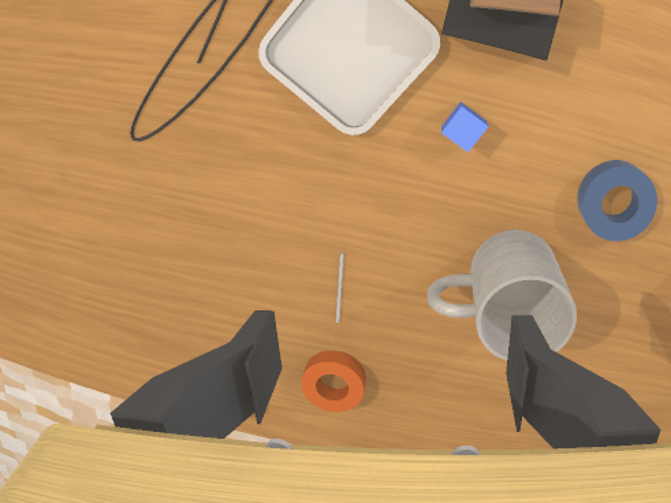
Comparing the box near <498, 22> and the spot at <231, 198>, the smaller distance from the camera belongs to the box near <498, 22>.
Comparing how far the cube near <463, 126> and the mug near <524, 297> are from the camera, the farther is the mug.
The tray near <349, 45> is at a depth of 15.7 inches.
